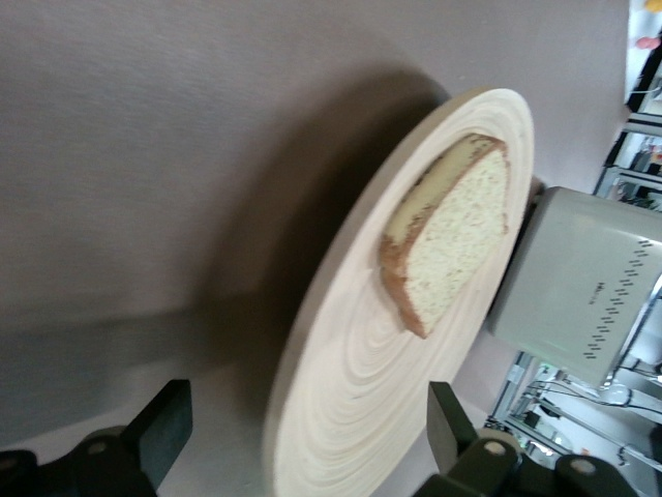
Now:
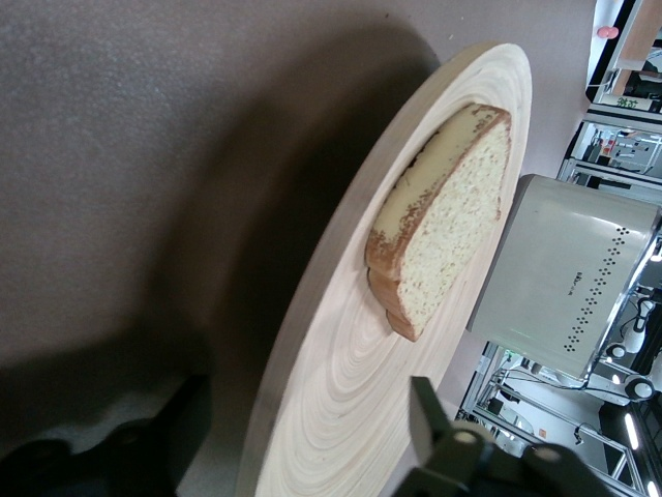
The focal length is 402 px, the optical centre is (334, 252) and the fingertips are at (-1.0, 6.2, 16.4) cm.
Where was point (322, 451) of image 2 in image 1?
[337, 424]
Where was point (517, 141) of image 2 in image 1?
[523, 164]
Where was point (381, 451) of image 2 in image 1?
[392, 438]
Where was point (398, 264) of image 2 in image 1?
[404, 263]
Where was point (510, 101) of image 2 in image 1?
[511, 131]
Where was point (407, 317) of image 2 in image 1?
[415, 313]
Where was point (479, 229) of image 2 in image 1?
[485, 241]
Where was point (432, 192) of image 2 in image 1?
[433, 205]
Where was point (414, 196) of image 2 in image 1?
[418, 208]
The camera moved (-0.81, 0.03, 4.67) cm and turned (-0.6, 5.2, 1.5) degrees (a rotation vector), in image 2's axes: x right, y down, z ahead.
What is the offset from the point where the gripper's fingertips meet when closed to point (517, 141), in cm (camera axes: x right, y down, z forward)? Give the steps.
Same point in image 1: (523, 164)
Lens distortion: small
Corrected for the turn = (523, 164) rotated by (0.6, -5.2, -1.5) degrees = (478, 159)
Parallax in x = 478 - 517 = -39 px
Pixels from centre = 478 - 334 = 144 px
Depth = (focal length · move right - pixels from centre · move ahead) / parallax = (402 · (-0.81) - 144 · 4.67) / (-39) = (-325.62 - 672.48) / (-39) = -998.1 / (-39) = 25.6 cm
Right of the camera ≈ 11.8 cm
Down from the camera ≈ -7.2 cm
Offset = (right, down, depth) - fingertips = (11.8, -7.2, 25.6) - (-1.0, 6.2, 16.4) = (12.8, -13.4, 9.2) cm
Would the fingertips close on that exact spot? no
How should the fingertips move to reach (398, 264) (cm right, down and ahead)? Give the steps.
Same point in image 1: (404, 263)
Lens distortion: small
Corrected for the turn = (404, 263) rotated by (0.6, -5.2, -1.5) degrees = (367, 257)
Parallax in x = 367 - 398 = -31 px
Pixels from centre = 367 - 334 = 33 px
Depth = (focal length · move right - pixels from centre · move ahead) / parallax = (402 · (-0.81) - 33 · 4.67) / (-31) = (-325.62 - 154.11) / (-31) = -479.73 / (-31) = 15.5 cm
Right of the camera = (x - centre x) · depth / focal length = (398 - 334) · 15.5 / 402 = 2.5 cm
Down from the camera = (y - centre y) · depth / focal length = (264 - 252) · 15.5 / 402 = 0.5 cm
Offset = (right, down, depth) - fingertips = (2.5, 0.5, 15.5) - (-1.0, 6.2, 16.4) = (3.5, -5.7, -0.9) cm
Would the fingertips close on that exact spot? no
